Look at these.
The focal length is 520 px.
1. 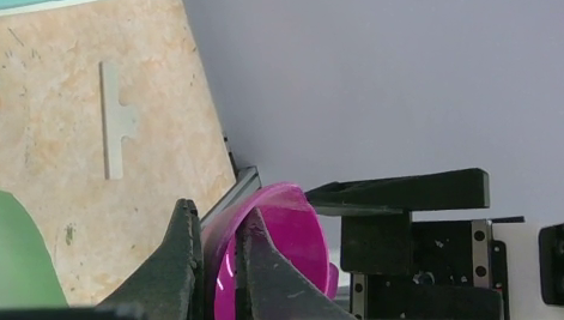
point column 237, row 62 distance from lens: 92.6 centimeters
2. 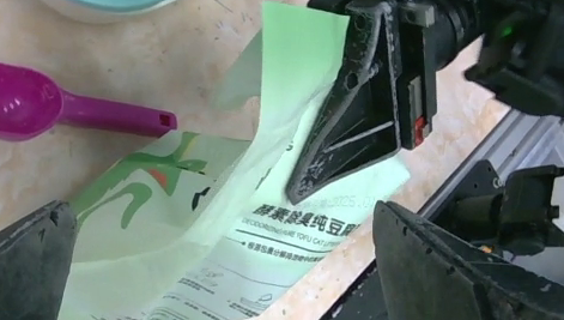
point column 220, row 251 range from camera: 33.2 centimeters
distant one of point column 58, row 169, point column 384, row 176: Point column 58, row 169
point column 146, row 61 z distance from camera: 48.7 centimeters
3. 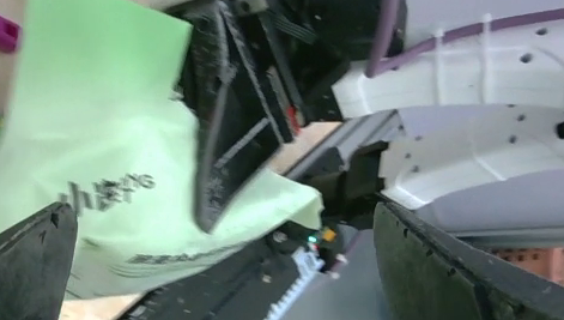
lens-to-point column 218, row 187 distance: 28.7 centimeters
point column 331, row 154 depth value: 74.8 centimeters
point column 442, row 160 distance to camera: 51.4 centimeters
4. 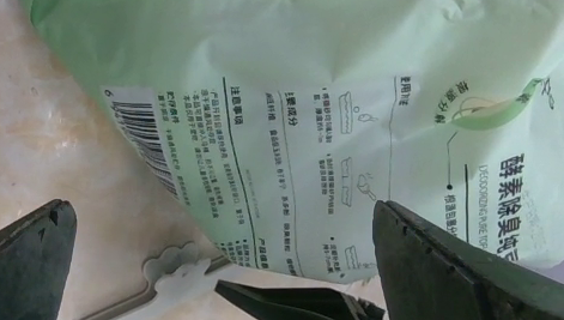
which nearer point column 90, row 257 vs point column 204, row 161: Point column 204, row 161
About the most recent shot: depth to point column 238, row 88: 23.6 centimeters
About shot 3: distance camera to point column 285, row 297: 63.1 centimeters
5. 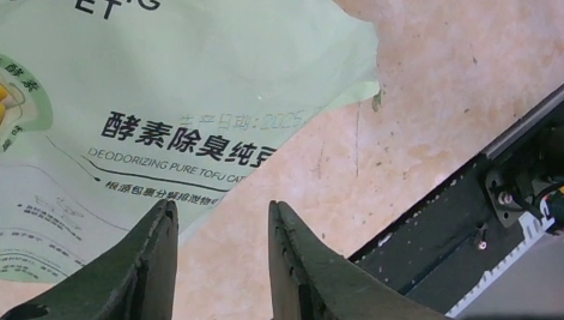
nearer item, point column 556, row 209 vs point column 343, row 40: Point column 343, row 40
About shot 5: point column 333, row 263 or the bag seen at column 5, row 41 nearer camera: Point column 333, row 263
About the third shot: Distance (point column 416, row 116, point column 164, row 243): 72.4 centimeters
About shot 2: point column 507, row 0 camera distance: 32.7 centimeters
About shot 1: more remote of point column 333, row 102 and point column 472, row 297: Point column 333, row 102
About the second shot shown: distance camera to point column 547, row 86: 35.5 centimeters
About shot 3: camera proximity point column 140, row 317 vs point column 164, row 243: Point column 164, row 243
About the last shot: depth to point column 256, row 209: 42.8 centimeters
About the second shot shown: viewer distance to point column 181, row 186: 29.2 centimeters
